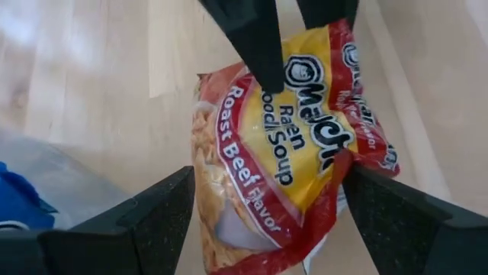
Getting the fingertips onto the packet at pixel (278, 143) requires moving 0.2 inches to the right, 0.5 inches up and 0.4 inches forward.
